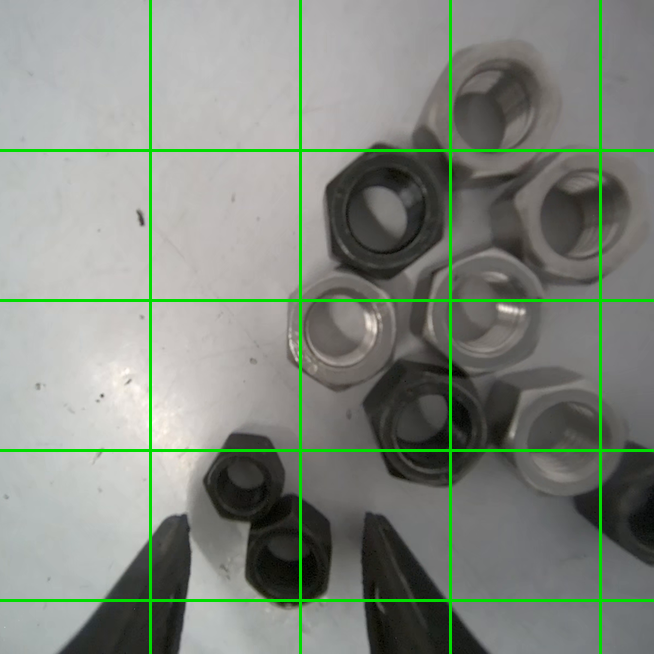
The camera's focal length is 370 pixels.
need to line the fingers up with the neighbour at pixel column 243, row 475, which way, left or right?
Left
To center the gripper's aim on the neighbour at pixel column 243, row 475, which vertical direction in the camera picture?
Up
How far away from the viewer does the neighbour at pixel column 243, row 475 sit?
Approximately 9.5 centimeters
